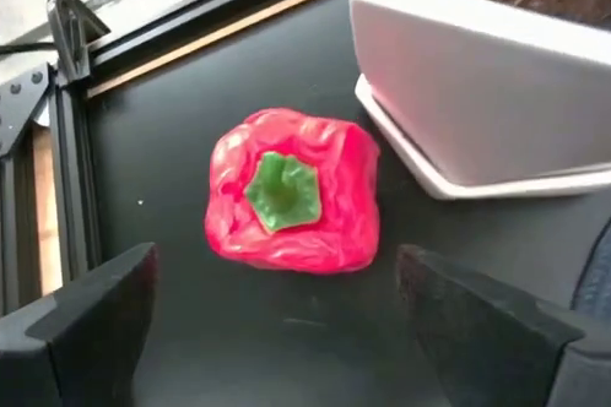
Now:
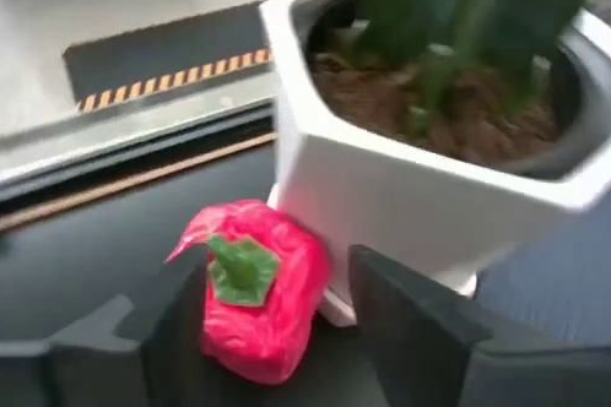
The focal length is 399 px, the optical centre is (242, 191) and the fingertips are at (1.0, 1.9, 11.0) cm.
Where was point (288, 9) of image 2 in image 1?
out of view
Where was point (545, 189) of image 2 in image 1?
out of view
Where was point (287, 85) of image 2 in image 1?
out of view
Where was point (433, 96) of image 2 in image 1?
out of view
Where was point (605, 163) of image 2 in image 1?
out of view
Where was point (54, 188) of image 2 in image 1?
[152, 43]
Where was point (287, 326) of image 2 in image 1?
[354, 227]
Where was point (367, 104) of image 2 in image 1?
out of view
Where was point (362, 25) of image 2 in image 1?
out of view
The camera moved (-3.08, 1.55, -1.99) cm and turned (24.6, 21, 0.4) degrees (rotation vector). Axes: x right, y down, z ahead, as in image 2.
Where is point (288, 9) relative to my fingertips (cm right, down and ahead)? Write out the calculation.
In image 1: out of view, so can't triangulate
Estimated depth ~ 14.8 cm
Right of the camera = (x - centre x) * depth / focal length = (288 - 242) * 14.8 / 399 = 1.7 cm
Down from the camera = (y - centre y) * depth / focal length = (9 - 191) * 14.8 / 399 = -6.8 cm
Offset = (right, down, depth) - fingertips = (1.7, -6.8, 14.8) - (1.0, 1.9, 11.0) = (0.7, -8.7, 3.8) cm
Would the fingertips close on that exact spot? no
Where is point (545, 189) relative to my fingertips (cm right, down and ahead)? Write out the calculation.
In image 1: out of view, so can't triangulate
Estimated depth ~ 10.7 cm
Right of the camera = (x - centre x) * depth / focal length = (545 - 242) * 10.7 / 399 = 8.1 cm
Down from the camera = (y - centre y) * depth / focal length = (189 - 191) * 10.7 / 399 = -0.1 cm
Offset = (right, down, depth) - fingertips = (8.1, -0.1, 10.7) - (1.0, 1.9, 11.0) = (7.1, -2.0, -0.3) cm
Would the fingertips close on that exact spot? no
